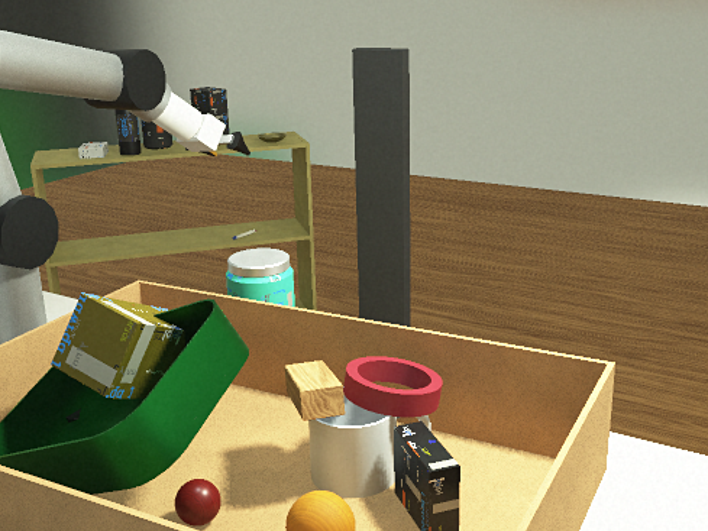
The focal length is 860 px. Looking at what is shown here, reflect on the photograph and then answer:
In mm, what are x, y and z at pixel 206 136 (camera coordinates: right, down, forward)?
(-243, -212, 1414)

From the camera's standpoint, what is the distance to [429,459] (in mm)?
761

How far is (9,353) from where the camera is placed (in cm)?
92.5

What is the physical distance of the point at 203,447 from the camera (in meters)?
0.932

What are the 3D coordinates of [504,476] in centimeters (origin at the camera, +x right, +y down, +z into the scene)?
(15.1, 21.3, 86.5)

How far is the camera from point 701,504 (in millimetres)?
818

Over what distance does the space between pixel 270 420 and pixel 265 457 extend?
3.20 inches

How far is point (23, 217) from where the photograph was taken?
1.043m

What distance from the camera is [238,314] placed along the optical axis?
1038mm

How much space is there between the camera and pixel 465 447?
3.015 feet

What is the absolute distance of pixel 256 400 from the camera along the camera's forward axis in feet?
3.394

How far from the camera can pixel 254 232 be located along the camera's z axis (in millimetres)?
2664

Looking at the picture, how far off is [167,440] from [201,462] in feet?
0.730

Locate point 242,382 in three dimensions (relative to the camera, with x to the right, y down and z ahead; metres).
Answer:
(-0.139, 0.146, 1.068)

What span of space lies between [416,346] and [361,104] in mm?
1991
